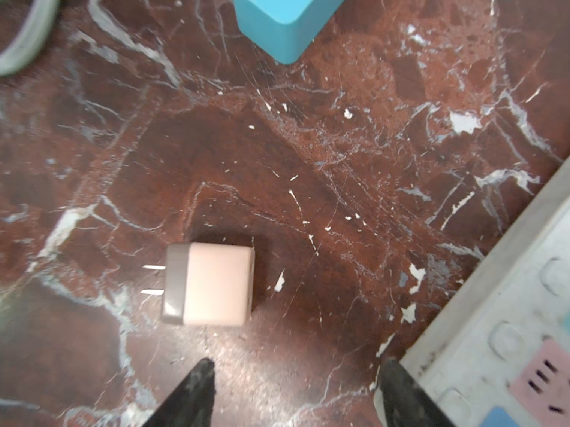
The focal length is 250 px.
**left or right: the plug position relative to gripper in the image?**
left

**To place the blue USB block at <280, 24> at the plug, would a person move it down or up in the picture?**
down

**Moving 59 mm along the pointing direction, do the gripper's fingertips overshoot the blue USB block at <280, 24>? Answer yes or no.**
No.

